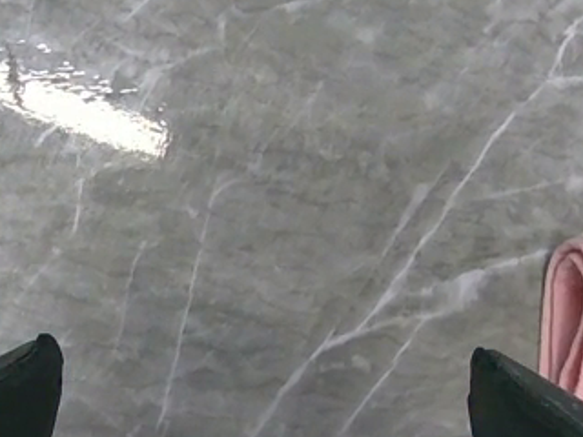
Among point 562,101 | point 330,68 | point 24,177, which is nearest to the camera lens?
point 24,177

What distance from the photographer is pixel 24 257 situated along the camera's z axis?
0.257 m

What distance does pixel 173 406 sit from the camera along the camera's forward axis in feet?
0.883

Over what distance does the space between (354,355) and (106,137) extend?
5.05 inches

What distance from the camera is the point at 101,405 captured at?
263 millimetres

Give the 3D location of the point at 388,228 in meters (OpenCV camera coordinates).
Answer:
(0.039, 0.004, 0.290)

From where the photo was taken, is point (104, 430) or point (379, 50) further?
point (379, 50)

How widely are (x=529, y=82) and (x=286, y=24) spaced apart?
0.349 feet

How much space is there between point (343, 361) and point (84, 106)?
0.457 feet

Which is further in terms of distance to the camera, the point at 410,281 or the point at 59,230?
the point at 410,281

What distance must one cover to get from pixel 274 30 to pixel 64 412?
0.165 m

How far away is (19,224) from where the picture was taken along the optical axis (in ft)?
0.842

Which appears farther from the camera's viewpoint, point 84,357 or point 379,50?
point 379,50

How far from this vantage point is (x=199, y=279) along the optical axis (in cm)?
27.2

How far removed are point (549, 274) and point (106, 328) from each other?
0.186 metres

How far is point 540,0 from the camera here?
306mm

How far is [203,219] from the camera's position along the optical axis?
27.2cm

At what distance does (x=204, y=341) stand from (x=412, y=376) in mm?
88

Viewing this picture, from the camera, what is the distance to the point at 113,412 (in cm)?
26.4

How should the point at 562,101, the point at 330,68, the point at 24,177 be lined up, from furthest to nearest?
the point at 562,101 > the point at 330,68 > the point at 24,177

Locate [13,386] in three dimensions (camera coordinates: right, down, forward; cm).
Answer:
(-4.9, 3.0, 12.3)

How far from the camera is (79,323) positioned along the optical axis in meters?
0.261

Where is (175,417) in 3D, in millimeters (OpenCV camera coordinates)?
(-45, 77, 269)
